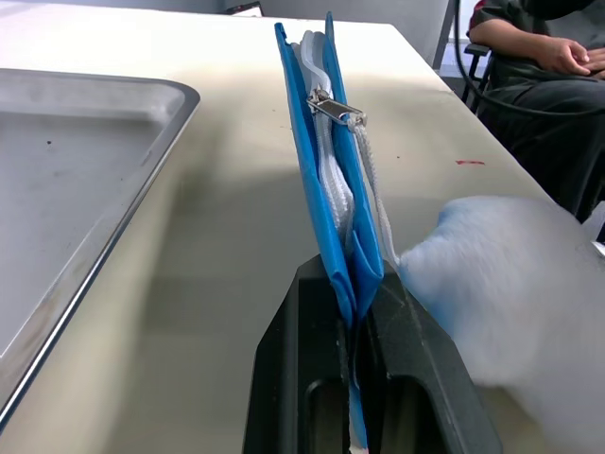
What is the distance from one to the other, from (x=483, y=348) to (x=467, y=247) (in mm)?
28

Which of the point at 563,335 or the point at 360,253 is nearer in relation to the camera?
the point at 360,253

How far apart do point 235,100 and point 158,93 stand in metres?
0.07

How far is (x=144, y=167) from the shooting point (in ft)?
0.68

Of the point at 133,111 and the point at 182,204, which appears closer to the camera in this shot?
the point at 182,204

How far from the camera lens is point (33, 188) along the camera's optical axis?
21.8 centimetres

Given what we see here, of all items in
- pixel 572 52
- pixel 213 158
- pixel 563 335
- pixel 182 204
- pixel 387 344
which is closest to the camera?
pixel 387 344

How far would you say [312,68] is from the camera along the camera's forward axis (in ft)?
0.39

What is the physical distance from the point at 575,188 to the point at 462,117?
2.223 feet

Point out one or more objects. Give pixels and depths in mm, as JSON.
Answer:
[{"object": "pack", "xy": [327, 199], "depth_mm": 86}]

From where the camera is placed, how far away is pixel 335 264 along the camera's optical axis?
2.78 inches

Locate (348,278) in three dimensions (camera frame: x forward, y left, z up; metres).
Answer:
(0.071, -0.009, -0.010)

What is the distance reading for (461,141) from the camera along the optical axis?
291 mm

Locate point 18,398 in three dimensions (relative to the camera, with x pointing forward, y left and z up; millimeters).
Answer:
(111, 86, -52)

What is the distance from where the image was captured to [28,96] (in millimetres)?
293

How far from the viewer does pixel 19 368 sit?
11.6 cm

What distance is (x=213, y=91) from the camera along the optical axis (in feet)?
1.15

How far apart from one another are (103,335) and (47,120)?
0.23 meters
